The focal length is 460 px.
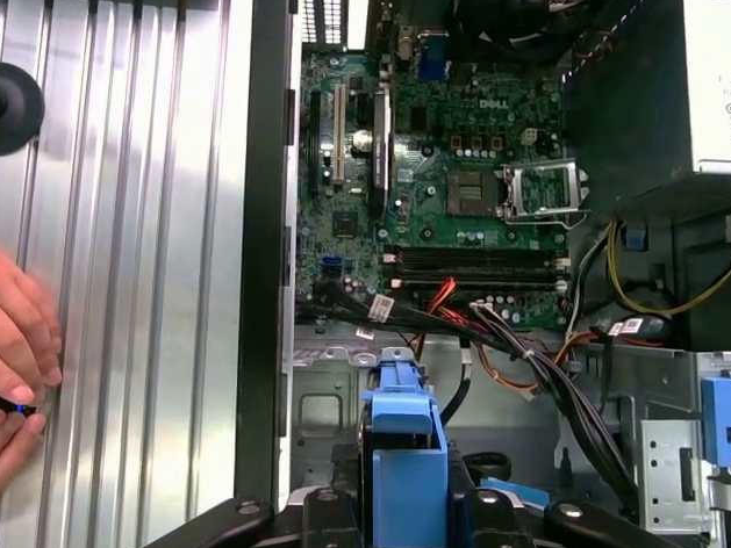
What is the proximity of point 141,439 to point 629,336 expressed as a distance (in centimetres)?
39.1

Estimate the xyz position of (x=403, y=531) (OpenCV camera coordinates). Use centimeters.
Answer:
(1.0, 6.9, 12.3)

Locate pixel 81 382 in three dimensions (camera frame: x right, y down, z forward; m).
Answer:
(-0.243, 0.093, 0.390)

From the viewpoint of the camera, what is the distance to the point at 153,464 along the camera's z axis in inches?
15.10

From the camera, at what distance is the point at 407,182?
15.94 inches

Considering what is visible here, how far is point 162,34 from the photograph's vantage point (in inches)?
16.80

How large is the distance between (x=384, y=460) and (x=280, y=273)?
0.130m

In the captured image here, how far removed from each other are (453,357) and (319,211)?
0.569 ft

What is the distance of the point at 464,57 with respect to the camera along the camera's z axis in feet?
1.248

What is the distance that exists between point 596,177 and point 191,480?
420mm

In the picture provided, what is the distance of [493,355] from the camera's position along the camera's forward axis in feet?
1.340

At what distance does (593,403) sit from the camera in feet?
1.072

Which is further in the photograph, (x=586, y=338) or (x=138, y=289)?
(x=138, y=289)

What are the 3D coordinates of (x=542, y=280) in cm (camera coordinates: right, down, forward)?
(15.1, 0.5, 39.3)

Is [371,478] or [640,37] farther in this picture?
[640,37]

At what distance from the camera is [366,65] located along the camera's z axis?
0.414 m

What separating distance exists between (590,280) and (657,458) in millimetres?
194

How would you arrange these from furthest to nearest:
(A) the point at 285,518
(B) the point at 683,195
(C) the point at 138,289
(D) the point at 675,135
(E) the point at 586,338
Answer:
1. (C) the point at 138,289
2. (E) the point at 586,338
3. (B) the point at 683,195
4. (D) the point at 675,135
5. (A) the point at 285,518

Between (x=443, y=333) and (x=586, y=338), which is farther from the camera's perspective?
(x=586, y=338)

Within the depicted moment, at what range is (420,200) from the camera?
40.4 cm

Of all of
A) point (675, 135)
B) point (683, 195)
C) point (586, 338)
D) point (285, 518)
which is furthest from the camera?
point (586, 338)

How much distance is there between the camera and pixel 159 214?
40.7 centimetres

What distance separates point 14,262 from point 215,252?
0.567 feet
